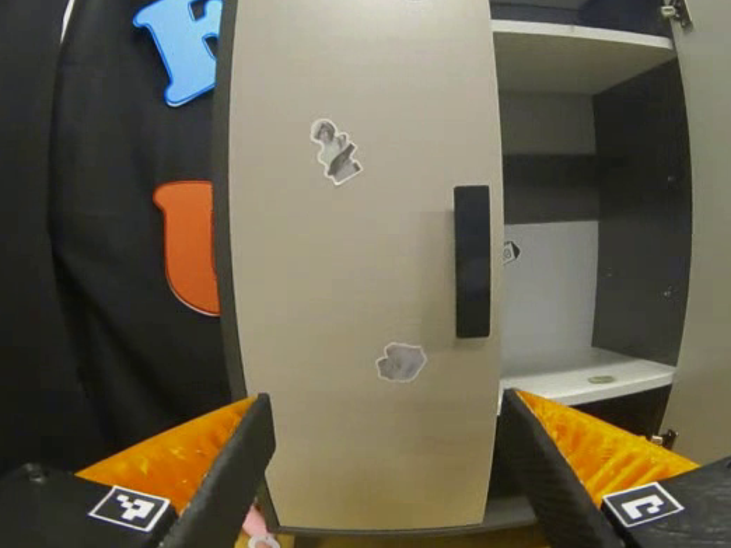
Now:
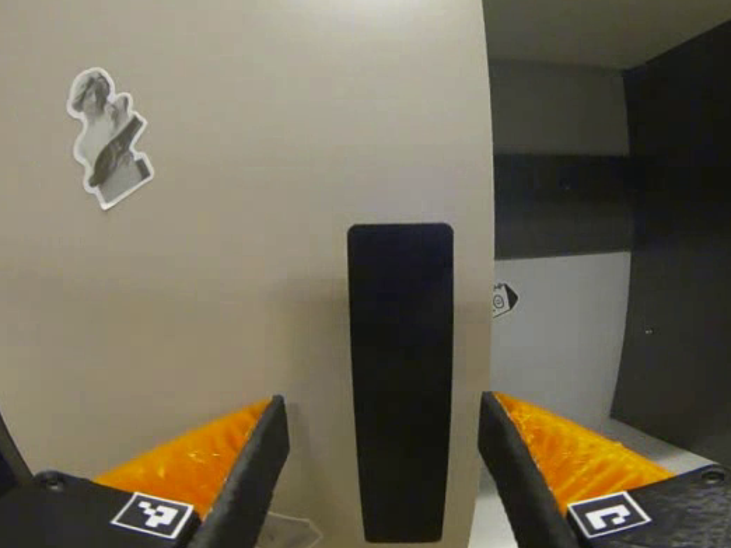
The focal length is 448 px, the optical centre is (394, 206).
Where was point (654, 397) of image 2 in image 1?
[620, 325]
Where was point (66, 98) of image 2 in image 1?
[309, 133]
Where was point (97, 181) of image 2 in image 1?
[331, 173]
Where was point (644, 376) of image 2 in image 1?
[611, 308]
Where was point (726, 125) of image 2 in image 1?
[651, 136]
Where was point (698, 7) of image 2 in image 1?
[632, 61]
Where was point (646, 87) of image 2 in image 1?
[608, 107]
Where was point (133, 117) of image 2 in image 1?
[349, 143]
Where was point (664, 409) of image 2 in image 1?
[628, 336]
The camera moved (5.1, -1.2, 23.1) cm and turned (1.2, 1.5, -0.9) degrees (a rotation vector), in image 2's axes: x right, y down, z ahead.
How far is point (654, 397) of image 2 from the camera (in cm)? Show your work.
In image 1: (620, 325)
Lens distortion: too large to triangulate
Estimated depth ~ 37.8 cm
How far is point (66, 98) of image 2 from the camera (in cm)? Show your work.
In image 1: (309, 133)
Lens distortion: too large to triangulate
Estimated depth ~ 14.8 cm
